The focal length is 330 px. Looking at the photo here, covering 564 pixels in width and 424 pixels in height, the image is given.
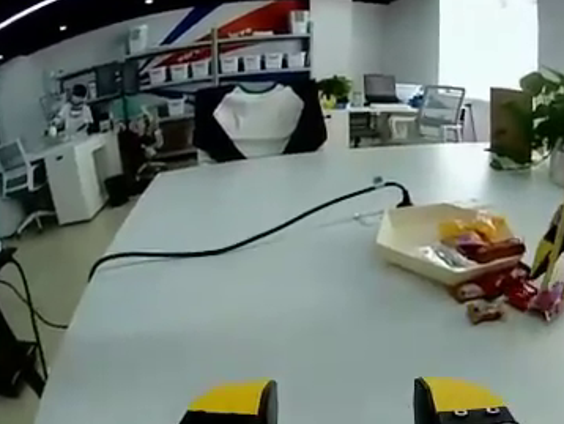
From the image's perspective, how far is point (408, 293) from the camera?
1.133 feet

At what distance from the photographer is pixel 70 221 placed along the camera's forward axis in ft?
9.159

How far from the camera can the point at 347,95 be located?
9.824 ft

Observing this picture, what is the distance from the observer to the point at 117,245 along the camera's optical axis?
0.544 m

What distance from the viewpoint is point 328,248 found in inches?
18.44

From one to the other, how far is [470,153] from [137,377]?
1151 mm

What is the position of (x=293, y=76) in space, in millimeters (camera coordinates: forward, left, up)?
(4581, -109, 1978)

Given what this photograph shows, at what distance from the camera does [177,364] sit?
282mm

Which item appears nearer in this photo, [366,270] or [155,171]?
[366,270]

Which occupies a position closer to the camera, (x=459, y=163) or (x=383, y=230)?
(x=383, y=230)

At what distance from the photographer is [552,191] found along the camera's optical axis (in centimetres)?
62.5

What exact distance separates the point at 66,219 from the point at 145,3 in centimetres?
331.6

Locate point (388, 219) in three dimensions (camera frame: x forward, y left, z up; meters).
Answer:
(0.485, -0.161, -0.011)

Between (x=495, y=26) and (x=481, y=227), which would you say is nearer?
(x=481, y=227)

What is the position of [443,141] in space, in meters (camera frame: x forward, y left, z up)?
(2.307, -1.224, 0.571)

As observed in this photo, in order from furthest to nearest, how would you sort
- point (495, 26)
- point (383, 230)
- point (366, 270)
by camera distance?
point (495, 26) > point (383, 230) > point (366, 270)

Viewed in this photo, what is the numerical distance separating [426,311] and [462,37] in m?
3.914

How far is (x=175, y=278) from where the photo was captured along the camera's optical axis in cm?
42.8

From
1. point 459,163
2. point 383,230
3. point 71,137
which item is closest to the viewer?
point 383,230

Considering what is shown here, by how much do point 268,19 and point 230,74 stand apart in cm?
105.9

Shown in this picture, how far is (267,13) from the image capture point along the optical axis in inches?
174.64

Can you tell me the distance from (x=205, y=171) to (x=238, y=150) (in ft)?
0.593

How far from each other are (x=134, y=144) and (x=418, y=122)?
3.096m
